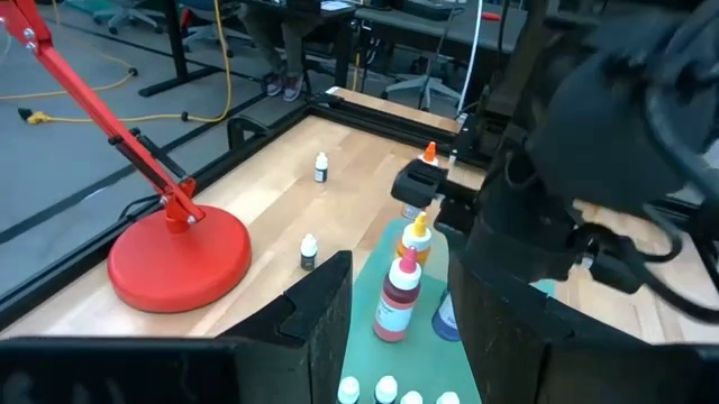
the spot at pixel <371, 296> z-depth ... 0.42 m
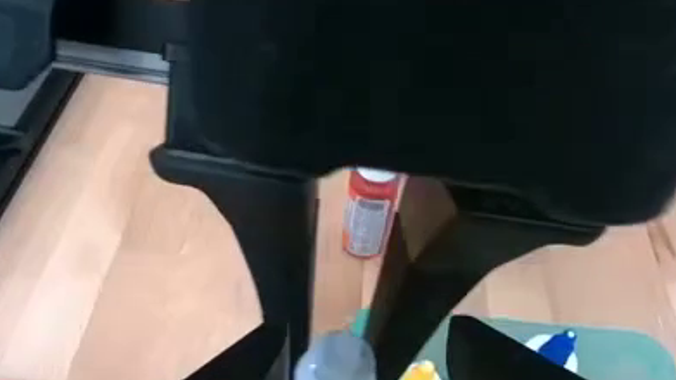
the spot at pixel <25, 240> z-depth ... 0.42 m
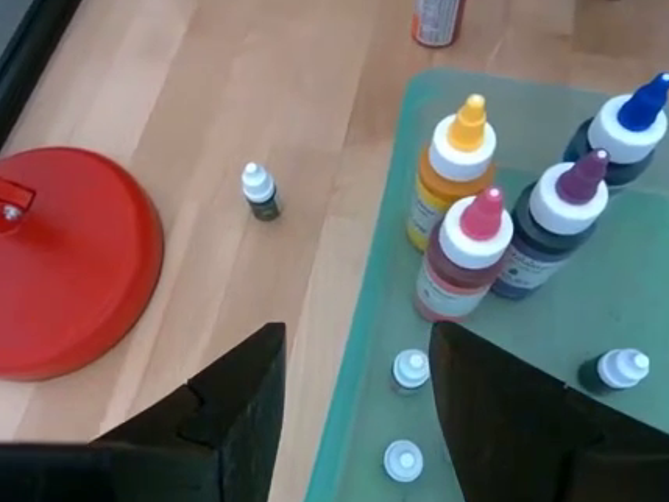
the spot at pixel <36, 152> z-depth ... 0.32 m
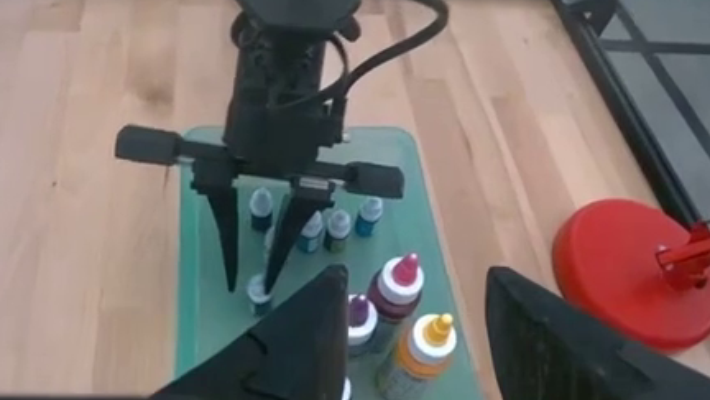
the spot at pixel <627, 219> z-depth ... 0.49 m
